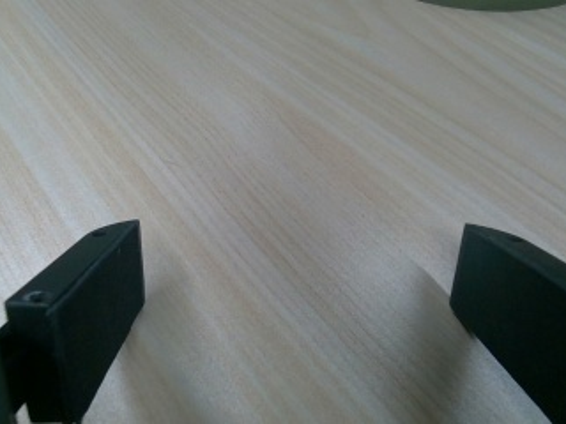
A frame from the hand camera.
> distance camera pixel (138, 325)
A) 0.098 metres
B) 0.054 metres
A)
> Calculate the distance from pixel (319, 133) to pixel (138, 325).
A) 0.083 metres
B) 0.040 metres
A)
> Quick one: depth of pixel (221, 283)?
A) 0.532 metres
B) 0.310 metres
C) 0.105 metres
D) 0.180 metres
C)
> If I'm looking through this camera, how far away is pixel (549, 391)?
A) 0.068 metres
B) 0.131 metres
A)
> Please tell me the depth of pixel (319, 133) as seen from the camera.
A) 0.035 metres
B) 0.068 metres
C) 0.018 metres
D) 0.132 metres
D)
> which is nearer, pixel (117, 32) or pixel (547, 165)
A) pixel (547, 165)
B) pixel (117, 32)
A)
